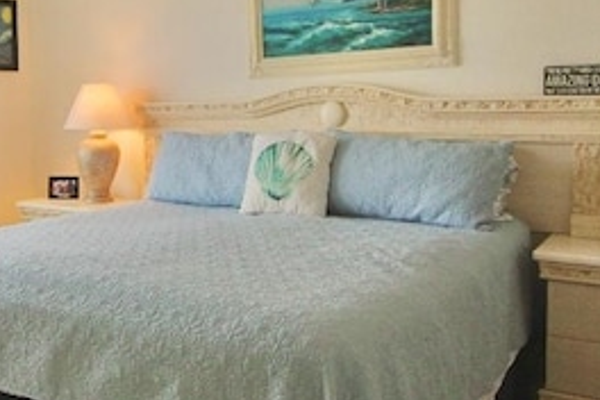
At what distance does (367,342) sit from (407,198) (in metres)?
1.43

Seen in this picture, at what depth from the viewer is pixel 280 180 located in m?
3.26

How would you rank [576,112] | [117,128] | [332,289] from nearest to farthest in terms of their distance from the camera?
[332,289], [576,112], [117,128]

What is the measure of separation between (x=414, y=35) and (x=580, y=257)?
127 centimetres

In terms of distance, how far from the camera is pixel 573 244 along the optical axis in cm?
308

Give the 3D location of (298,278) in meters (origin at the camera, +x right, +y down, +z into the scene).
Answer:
(-0.02, 0.22, 2.13)

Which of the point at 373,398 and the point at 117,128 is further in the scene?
the point at 117,128

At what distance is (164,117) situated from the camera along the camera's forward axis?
13.6ft

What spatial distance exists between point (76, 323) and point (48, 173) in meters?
2.89

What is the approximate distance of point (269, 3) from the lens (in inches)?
149

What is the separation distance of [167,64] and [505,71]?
1.84 meters

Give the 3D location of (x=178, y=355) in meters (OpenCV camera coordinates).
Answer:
(-0.31, 0.39, 1.82)

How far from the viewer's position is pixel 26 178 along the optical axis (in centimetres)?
461

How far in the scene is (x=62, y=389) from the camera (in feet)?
6.54

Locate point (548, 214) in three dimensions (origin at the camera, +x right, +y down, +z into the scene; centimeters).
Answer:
(101, 5, 333)

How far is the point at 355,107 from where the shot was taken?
364 cm

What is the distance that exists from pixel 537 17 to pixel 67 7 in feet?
9.00

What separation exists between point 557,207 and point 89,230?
197 cm

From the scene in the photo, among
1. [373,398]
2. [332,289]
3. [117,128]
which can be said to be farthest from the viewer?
[117,128]

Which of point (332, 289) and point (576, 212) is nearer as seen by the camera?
point (332, 289)

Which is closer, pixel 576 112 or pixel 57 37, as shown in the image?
pixel 576 112

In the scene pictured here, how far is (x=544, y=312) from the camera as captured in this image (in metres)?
3.20

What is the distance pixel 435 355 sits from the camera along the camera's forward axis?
79.7 inches
